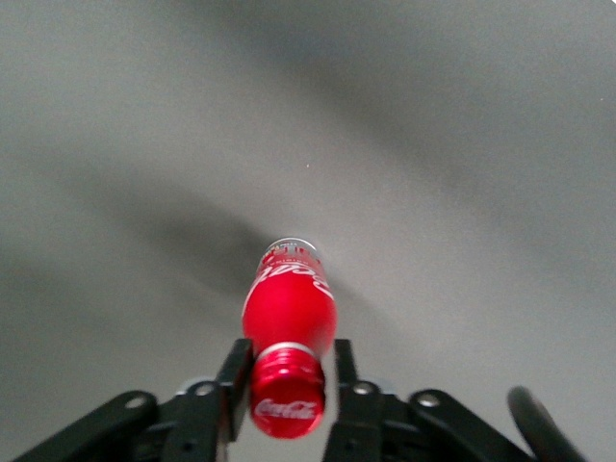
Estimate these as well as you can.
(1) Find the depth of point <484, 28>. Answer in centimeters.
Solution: 26.9cm
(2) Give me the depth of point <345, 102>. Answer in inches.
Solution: 10.8in
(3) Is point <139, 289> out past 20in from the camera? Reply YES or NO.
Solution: NO
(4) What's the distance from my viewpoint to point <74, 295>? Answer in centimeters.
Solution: 28.9cm
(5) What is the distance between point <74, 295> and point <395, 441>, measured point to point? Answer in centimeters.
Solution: 28.5cm
